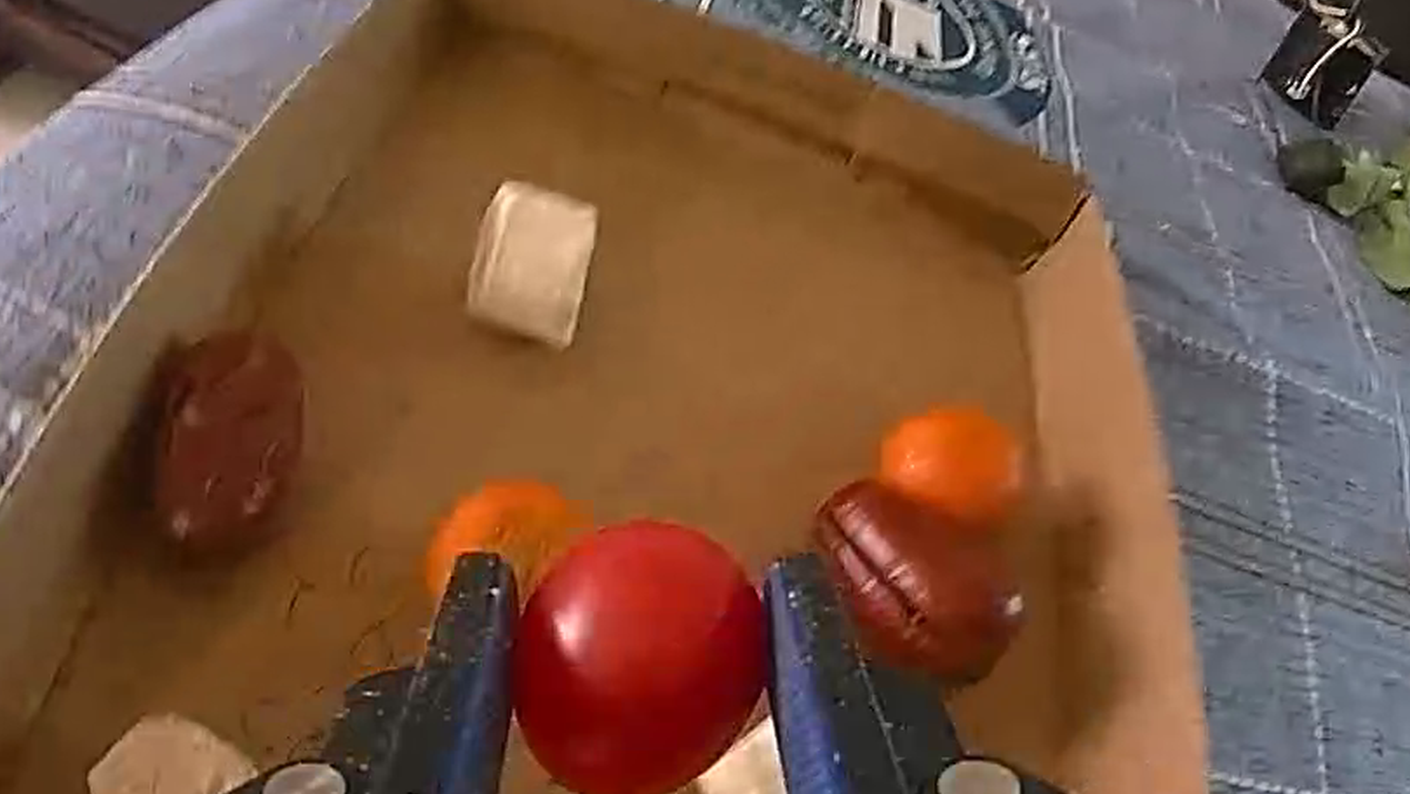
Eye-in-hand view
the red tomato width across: 27 millimeters
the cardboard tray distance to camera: 289 millimeters
